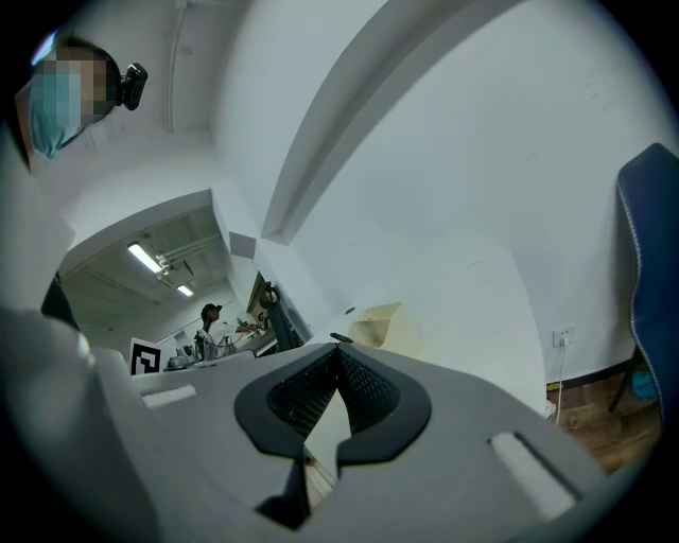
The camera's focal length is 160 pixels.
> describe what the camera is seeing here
A fisheye view over a grey gripper with black textured fingers in a white-walled room, with a masked person at upper left, someone in a dark cap in the background and a blue chair on the right.
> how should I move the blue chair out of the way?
Grip the backrest, slide it slowly.
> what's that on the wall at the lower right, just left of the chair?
It's a white power outlet with something plugged into it.
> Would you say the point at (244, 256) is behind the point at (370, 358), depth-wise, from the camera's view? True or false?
true
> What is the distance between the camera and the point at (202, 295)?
About 4.317 m.
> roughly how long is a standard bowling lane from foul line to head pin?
It's about 18.3 metres, or 60 feet.
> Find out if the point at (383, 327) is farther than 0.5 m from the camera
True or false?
false
